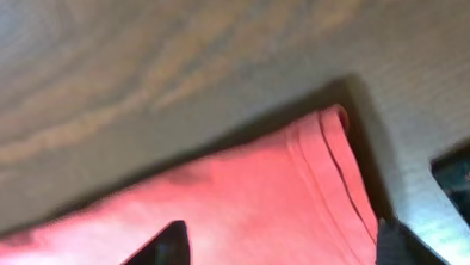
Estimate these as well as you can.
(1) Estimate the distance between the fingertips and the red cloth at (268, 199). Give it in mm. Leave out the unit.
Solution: 117
